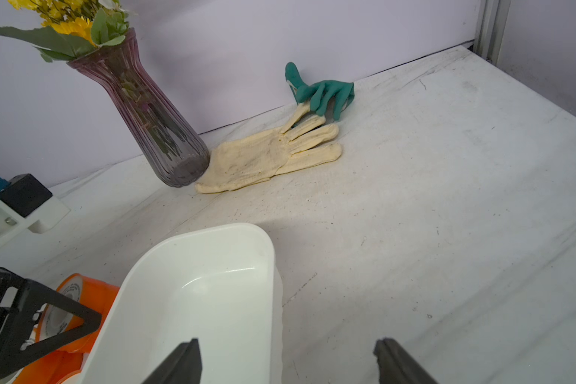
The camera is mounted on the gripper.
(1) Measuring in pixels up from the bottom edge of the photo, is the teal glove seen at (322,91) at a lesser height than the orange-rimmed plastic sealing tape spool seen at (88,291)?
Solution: no
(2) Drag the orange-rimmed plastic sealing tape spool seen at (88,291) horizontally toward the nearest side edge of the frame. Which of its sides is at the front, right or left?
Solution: left
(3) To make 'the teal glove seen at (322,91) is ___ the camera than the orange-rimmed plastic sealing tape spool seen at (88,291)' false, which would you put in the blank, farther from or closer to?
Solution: closer to
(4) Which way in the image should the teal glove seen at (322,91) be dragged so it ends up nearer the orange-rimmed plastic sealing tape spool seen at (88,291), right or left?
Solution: left
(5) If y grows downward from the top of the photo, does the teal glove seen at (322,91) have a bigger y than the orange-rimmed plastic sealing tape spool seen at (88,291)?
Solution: no
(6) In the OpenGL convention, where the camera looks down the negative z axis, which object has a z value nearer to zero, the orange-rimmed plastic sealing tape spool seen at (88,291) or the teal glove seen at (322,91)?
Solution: the orange-rimmed plastic sealing tape spool
